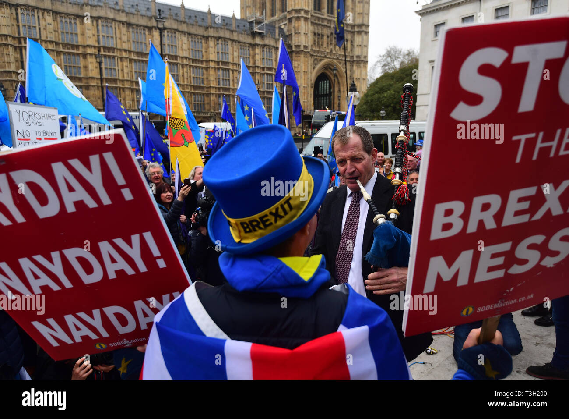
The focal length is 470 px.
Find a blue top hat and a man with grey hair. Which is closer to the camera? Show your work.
Blue top hat: at (262, 189), depth ≈ 109.1 cm
Man with grey hair: at (359, 230), depth ≈ 188.2 cm
Depths: 109.1 < 188.2
Answer: blue top hat
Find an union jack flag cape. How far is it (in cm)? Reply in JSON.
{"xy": [250, 360], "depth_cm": 103.9}
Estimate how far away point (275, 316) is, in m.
1.051
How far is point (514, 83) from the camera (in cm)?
103.3
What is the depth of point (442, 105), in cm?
101.5
